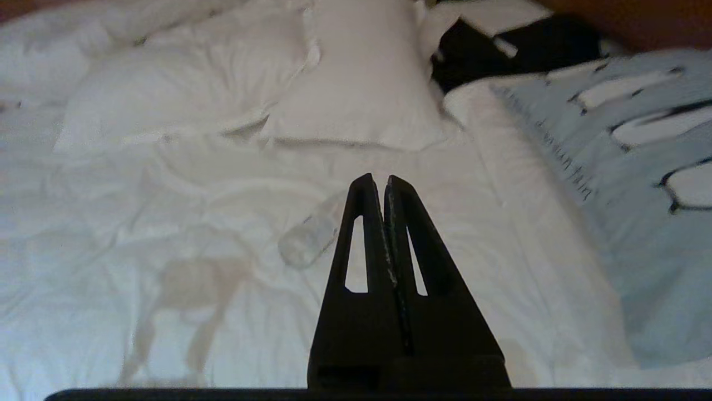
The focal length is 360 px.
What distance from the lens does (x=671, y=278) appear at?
0.324m

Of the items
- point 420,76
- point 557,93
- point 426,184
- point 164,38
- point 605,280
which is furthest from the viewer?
point 164,38

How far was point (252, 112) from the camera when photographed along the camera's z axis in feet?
3.081

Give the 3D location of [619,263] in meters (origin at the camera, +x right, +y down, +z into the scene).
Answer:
(0.277, 0.064, 0.378)

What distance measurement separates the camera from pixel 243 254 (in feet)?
2.025

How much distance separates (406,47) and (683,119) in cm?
66.4

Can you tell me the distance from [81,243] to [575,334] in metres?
0.823

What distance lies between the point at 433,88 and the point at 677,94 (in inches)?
24.61

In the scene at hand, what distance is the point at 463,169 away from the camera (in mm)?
762

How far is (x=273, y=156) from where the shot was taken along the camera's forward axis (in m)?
0.848

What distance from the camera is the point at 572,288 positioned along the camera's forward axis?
0.474 m

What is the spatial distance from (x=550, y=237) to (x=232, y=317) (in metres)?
0.476

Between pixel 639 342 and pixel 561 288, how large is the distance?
170 millimetres

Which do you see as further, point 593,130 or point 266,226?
point 266,226

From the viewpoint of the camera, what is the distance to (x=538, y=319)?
1.584ft

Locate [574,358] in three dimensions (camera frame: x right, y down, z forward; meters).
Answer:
(0.257, 0.184, 0.425)

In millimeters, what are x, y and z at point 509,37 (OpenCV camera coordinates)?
(472, -509, 1109)

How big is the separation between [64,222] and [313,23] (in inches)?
30.39

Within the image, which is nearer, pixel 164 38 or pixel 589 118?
pixel 589 118

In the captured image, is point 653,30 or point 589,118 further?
point 653,30

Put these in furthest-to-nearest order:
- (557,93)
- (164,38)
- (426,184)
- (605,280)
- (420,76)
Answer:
(164,38) > (420,76) > (426,184) > (557,93) > (605,280)

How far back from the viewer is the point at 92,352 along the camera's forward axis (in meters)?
0.503

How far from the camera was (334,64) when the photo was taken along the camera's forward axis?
858 mm
